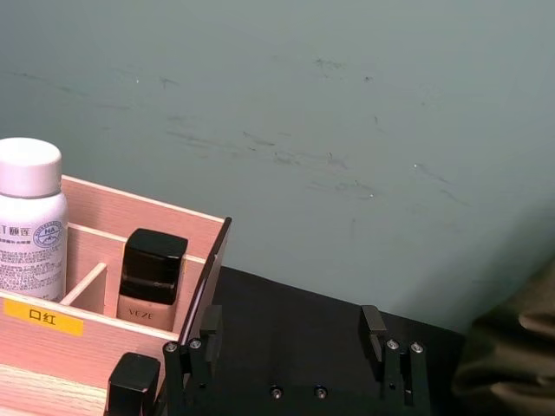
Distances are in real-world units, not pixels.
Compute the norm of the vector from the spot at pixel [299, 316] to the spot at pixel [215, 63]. They're about 0.316 m apart.
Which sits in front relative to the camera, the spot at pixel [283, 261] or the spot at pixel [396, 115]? The spot at pixel [396, 115] is closer.
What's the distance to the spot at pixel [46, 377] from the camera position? It's about 0.228 m away.
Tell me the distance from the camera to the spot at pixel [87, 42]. Roughly 0.393 m.
